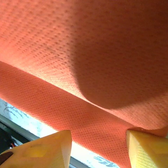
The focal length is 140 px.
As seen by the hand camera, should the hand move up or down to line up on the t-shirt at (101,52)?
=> up
